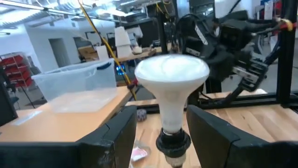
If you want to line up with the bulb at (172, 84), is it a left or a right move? right
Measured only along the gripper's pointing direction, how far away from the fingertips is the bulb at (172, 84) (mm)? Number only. 60
